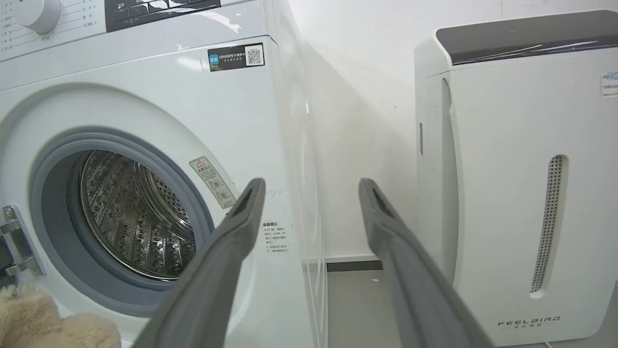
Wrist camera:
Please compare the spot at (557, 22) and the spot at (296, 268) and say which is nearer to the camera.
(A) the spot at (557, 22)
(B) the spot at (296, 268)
B
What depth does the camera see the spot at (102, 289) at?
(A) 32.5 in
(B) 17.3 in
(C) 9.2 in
B
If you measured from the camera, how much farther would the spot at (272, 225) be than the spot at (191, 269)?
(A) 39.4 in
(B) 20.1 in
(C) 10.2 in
C
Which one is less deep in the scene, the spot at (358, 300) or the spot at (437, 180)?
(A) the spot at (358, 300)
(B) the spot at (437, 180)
B
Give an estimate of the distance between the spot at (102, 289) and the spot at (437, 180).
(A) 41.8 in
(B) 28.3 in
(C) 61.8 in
B
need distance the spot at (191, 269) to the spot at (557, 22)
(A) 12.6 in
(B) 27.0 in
B
